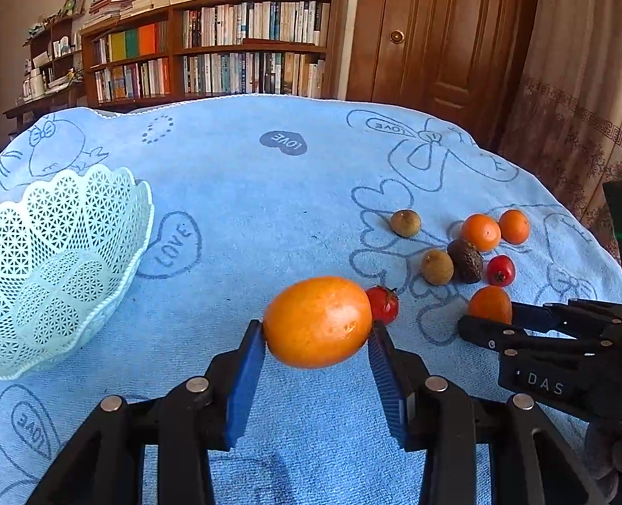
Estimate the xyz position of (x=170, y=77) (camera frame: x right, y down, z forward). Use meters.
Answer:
(-0.748, -0.929, 1.257)

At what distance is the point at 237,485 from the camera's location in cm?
11.3

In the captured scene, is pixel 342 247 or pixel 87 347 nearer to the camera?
pixel 87 347

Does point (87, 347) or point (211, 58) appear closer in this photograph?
point (87, 347)

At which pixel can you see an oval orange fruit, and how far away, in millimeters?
(318, 319), 106 millimeters

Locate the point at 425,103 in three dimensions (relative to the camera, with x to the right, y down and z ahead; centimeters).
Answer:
(55.8, -72.8, 125.5)

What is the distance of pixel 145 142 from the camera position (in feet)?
1.237

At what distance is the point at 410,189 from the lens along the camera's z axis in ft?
1.074

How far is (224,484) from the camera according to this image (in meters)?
0.112

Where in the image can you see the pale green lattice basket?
(46, 271)

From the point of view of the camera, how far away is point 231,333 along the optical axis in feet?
0.595

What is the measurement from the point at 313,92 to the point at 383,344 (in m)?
1.339

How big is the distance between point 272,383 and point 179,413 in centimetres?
10.5

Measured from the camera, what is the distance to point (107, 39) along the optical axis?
1.173 meters

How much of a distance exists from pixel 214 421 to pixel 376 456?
112 mm

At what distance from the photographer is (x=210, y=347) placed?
0.565ft

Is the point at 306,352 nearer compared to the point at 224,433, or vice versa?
the point at 224,433

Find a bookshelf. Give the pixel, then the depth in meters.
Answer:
(221,53), 1.167 meters

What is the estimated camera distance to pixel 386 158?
381mm

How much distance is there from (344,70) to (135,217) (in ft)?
4.567
